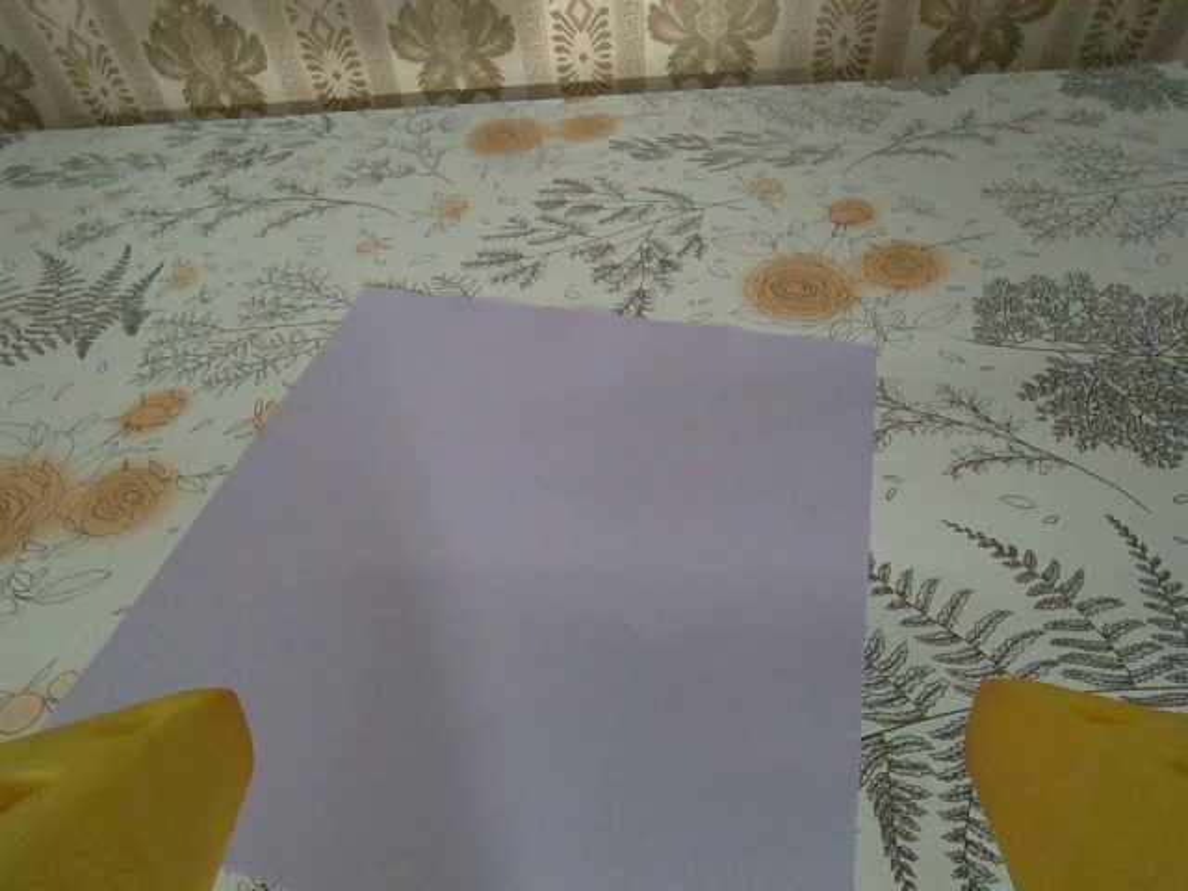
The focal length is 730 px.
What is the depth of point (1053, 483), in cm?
20.7
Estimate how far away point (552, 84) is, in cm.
40.6
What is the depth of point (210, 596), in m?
0.202
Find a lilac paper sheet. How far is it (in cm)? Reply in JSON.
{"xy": [522, 589], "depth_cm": 19.7}
